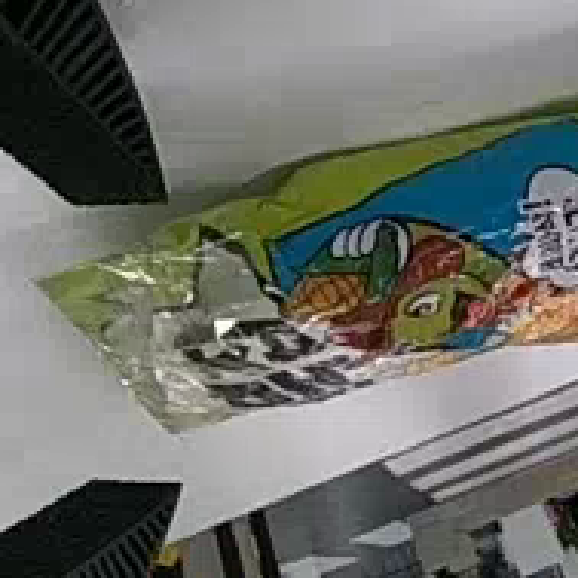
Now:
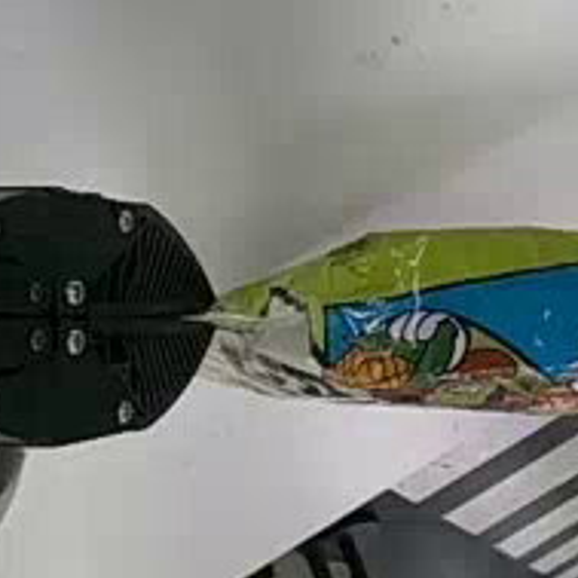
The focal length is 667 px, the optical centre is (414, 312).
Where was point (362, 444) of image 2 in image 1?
[290, 462]
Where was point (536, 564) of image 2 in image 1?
[417, 481]
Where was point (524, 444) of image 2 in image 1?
hidden
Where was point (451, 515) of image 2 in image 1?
hidden
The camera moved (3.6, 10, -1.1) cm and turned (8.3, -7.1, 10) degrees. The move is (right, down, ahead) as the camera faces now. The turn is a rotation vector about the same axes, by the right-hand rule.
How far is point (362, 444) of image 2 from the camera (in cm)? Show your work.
In image 1: (290, 462)
Lens distortion: small
With the camera's turn undone = (290, 462) rotated by (-8.3, 7.1, -10) degrees = (407, 578)
Disparity in y = 578 - 444 = 134 px
Pixels from centre = 578 - 312 = 266 px
Depth = (focal length * move down - pixels from centre * move ahead) / disparity = (667 * 10 - 266 * (-1.1)) / 134 = (6670 - (-292.6)) / 134 = 6962.6 / 134 = 52.0 cm
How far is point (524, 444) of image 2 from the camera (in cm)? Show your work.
In image 1: hidden, so can't triangulate
Depth ~ 286.7 cm
